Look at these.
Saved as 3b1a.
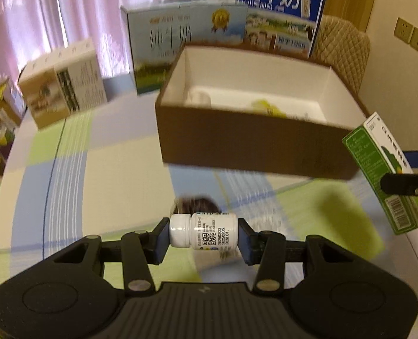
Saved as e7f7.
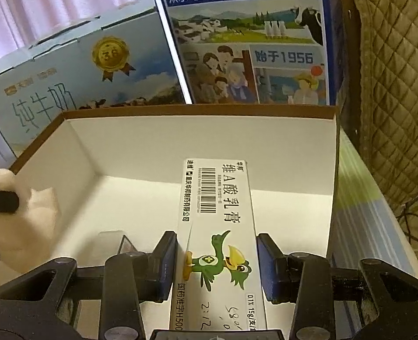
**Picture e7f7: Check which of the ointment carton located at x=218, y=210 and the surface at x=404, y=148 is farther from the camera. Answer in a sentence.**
For the ointment carton located at x=218, y=210 versus the surface at x=404, y=148, the deeper object is the surface at x=404, y=148.

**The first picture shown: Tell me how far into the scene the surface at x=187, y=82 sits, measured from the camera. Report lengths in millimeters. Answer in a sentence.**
Measured from the camera, the surface at x=187, y=82 is 486 millimetres away.

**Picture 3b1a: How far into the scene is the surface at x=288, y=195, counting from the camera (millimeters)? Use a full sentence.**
The camera's distance to the surface at x=288, y=195 comes out to 326 millimetres.

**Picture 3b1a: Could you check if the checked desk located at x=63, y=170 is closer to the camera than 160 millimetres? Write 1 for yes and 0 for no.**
0

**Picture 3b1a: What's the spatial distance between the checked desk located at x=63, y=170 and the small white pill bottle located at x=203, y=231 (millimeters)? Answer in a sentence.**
The segment joining the checked desk located at x=63, y=170 and the small white pill bottle located at x=203, y=231 has a length of 318 millimetres.

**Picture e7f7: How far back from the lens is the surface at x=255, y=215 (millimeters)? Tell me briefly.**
The surface at x=255, y=215 sits 350 millimetres from the camera.

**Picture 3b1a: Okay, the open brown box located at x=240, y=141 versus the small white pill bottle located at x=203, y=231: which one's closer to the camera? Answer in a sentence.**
Between the open brown box located at x=240, y=141 and the small white pill bottle located at x=203, y=231, the one closer to the camera is the small white pill bottle.

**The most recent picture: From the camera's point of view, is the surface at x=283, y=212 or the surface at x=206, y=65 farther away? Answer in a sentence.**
Of the surface at x=206, y=65 and the surface at x=283, y=212, the one with the larger depth is the surface at x=206, y=65.

